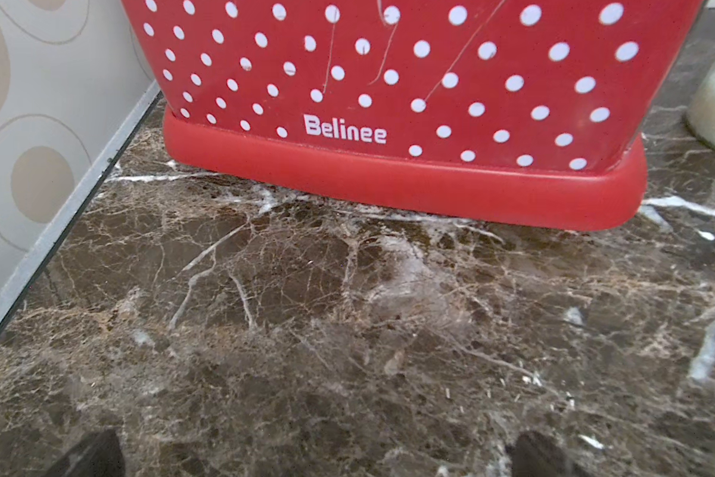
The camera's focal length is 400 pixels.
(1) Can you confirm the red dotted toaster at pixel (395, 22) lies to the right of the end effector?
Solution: yes
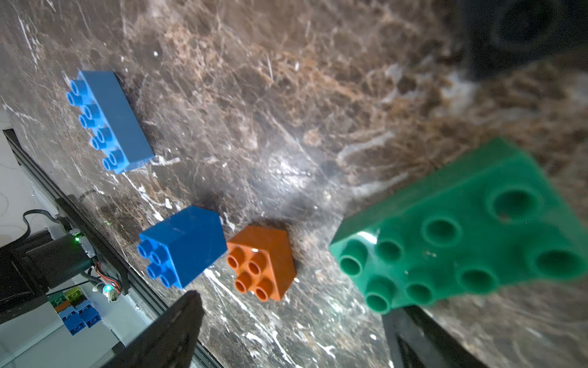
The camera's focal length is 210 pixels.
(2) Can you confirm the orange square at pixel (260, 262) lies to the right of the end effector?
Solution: no
